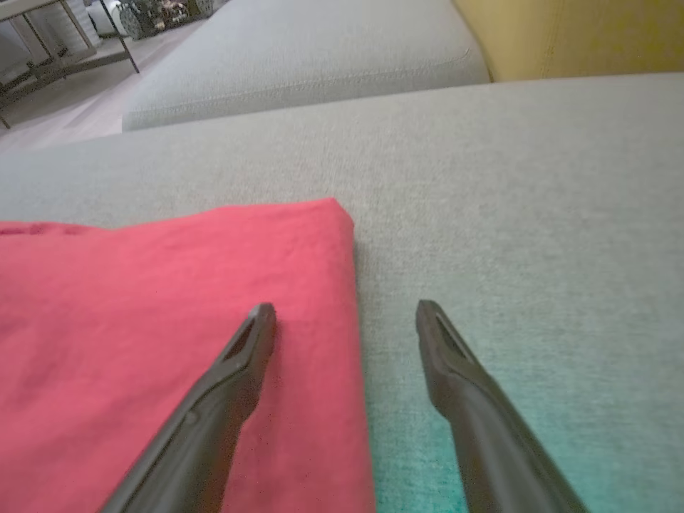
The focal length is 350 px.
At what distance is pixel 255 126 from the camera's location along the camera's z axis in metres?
0.298

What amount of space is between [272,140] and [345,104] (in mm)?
78

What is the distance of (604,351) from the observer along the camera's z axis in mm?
116

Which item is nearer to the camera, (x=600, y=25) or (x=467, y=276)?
(x=467, y=276)

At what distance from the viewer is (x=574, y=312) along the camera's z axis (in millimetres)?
127

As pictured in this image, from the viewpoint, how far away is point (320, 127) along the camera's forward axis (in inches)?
10.69

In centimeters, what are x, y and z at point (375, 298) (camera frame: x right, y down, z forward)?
(1.4, 1.8, 14.5)

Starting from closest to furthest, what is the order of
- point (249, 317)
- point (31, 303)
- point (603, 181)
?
point (249, 317) < point (31, 303) < point (603, 181)

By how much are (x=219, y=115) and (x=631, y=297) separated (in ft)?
1.693

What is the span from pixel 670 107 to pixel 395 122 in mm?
179

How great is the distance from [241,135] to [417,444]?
0.263 m

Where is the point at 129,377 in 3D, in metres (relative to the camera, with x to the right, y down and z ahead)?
(-0.063, 0.036, 0.100)

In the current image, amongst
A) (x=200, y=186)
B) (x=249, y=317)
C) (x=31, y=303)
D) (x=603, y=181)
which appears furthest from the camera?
(x=200, y=186)

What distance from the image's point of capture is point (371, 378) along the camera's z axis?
0.121 meters

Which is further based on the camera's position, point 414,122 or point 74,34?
point 74,34

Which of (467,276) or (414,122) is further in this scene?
(414,122)

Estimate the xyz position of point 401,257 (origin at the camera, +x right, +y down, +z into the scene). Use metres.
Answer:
(0.026, 0.001, 0.158)

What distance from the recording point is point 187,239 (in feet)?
0.449

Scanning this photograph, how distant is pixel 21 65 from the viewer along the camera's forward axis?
2.174 meters

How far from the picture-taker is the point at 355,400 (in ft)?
0.318

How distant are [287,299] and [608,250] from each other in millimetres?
132

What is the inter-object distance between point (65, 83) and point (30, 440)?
9.350 ft

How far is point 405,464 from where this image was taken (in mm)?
102
